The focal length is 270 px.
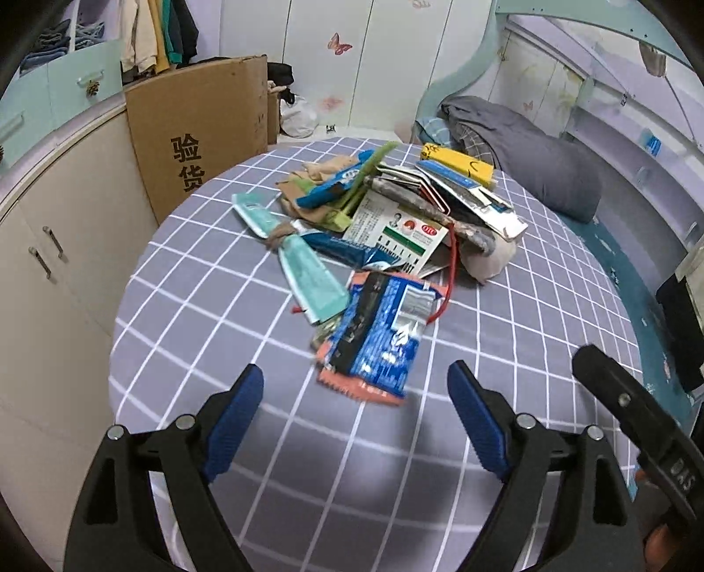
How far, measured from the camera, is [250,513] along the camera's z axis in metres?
0.098

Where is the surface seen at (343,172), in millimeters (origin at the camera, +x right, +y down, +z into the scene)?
(-12, -129, 268)

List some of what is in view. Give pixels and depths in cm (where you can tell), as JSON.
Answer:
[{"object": "cardboard box", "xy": [198, 132], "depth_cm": 66.9}, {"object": "teal tube", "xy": [308, 277], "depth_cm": 19.0}, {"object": "grey checked cloth", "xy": [220, 335], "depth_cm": 16.1}, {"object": "yellow packet", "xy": [458, 165]}, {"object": "grey folded blanket", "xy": [528, 150], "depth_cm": 89.4}]

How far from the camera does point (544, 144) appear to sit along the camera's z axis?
2.893ft

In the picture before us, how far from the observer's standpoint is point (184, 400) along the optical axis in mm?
130

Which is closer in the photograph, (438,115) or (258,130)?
(258,130)

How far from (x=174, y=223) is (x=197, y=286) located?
101 mm

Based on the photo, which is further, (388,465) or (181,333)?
(181,333)

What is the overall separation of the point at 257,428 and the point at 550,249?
1.215 ft

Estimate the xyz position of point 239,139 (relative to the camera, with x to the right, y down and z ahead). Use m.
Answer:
(-0.385, -0.514, 0.739)

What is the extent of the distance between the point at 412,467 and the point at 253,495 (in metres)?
0.088

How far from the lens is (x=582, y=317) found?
0.710 feet

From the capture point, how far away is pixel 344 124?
1.381 metres

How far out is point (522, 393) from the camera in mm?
160

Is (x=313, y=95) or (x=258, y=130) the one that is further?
(x=313, y=95)

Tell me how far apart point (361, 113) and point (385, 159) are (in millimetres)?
1298

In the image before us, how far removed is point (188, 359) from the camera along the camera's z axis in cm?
14.7

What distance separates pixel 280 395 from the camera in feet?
0.473
